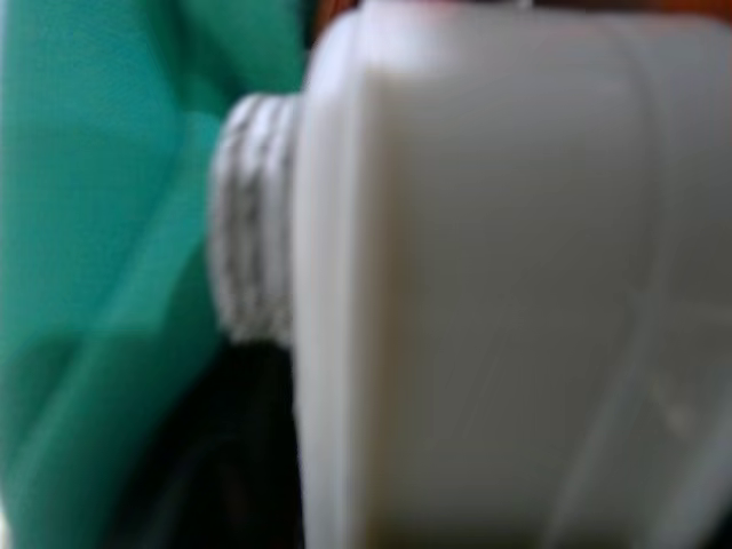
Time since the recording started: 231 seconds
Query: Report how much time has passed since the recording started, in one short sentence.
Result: 231 seconds have passed since the recording started.
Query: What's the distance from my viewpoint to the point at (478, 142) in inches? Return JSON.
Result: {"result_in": 2.0}
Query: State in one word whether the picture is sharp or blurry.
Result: Blurry
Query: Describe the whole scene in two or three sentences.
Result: A large, smooth, whitish object fills most of the blurry view, with a narrower ridged white part sticking out of its left side. Green material is on the left, and there is a dark area below the ridged part.
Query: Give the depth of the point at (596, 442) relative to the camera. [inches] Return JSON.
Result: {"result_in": 2.2}
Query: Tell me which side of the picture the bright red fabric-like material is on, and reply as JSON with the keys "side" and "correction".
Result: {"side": "left", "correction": "The material is green, not bright red."}
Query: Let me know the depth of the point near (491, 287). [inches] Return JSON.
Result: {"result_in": 2.0}
